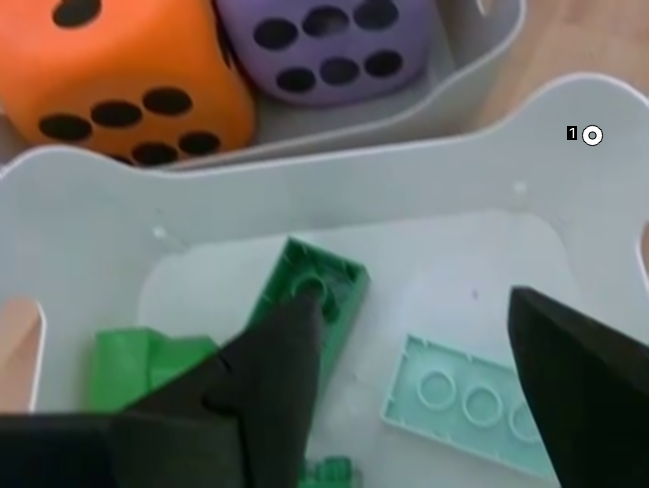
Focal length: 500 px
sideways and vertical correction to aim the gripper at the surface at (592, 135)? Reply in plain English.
Move 5.8 cm to the right and 2.7 cm up.
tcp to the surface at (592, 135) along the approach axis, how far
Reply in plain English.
Still 5.2 cm.
